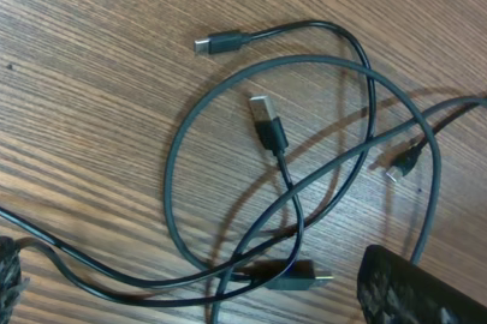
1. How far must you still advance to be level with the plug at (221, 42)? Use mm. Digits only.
115
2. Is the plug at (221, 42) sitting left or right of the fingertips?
right
